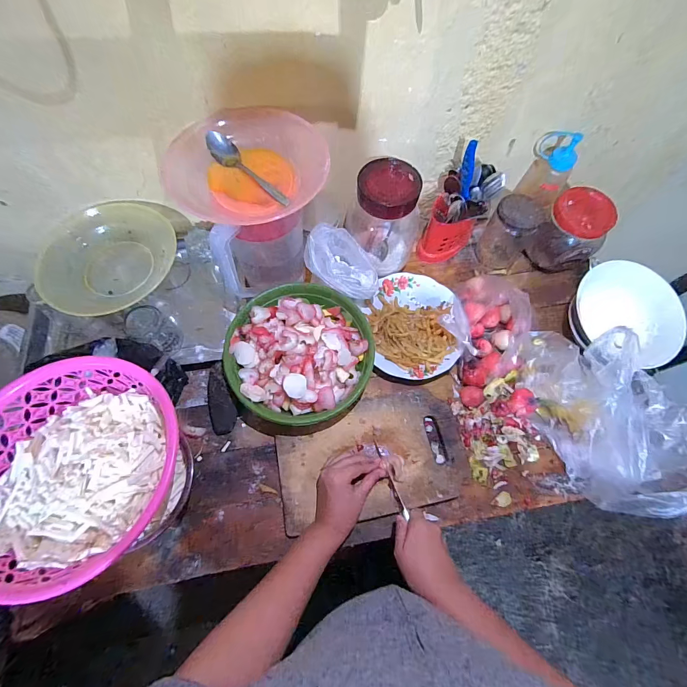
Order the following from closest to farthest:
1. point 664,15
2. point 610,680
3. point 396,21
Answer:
point 396,21 → point 664,15 → point 610,680

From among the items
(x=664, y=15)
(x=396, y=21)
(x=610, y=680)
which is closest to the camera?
(x=396, y=21)

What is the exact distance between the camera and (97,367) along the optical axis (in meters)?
0.47

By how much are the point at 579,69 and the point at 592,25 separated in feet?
0.20

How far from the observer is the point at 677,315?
598 mm

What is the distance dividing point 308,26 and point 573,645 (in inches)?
70.09

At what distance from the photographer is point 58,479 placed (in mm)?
409

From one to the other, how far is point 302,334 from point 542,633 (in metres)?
1.37

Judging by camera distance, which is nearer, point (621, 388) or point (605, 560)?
point (621, 388)

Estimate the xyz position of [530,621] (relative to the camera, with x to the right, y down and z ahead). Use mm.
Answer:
(632, 939, 1165)

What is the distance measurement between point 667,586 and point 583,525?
34.4 centimetres

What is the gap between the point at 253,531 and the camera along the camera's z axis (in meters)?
0.53

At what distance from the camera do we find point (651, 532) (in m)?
1.27

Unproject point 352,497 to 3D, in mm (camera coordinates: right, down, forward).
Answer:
(12, 216, 484)

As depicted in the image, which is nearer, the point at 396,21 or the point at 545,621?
the point at 396,21

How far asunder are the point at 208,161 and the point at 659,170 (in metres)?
0.95

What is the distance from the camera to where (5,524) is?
404 mm

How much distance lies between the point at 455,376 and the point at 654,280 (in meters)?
0.38

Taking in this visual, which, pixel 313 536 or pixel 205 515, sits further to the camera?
pixel 205 515

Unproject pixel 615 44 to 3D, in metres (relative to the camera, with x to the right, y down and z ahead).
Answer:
(0.404, -0.444, 0.512)

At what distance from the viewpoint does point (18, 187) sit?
1.988ft

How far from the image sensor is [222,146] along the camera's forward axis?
0.50 m

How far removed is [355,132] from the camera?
0.57 meters
